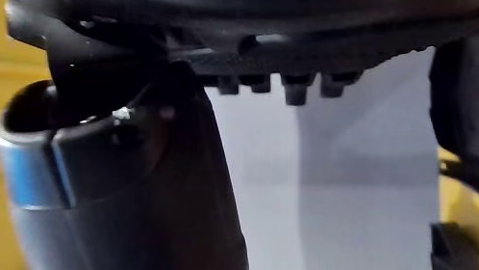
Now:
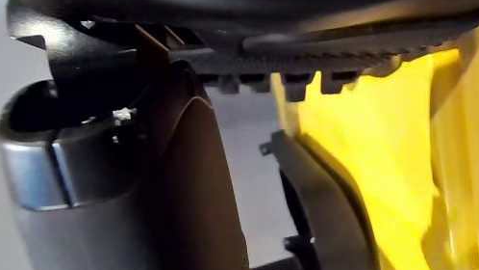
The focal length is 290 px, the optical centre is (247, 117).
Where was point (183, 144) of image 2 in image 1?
on the gripper
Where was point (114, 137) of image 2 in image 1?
on the gripper
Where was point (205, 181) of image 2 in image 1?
on the gripper
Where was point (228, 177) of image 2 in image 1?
on the gripper
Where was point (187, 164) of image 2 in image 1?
on the gripper
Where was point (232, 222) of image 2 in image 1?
on the gripper
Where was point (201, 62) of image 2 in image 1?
on the gripper
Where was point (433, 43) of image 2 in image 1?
on the gripper
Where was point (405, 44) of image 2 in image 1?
on the gripper
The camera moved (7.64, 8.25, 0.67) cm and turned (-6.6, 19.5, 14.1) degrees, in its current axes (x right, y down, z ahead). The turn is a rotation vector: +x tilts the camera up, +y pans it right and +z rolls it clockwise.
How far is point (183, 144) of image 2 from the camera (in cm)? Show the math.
In image 1: it moves with the camera, so can't triangulate
Depth ≈ 6.0 cm
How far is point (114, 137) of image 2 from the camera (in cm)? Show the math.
In image 1: it moves with the camera, so can't triangulate
Depth ≈ 4.6 cm
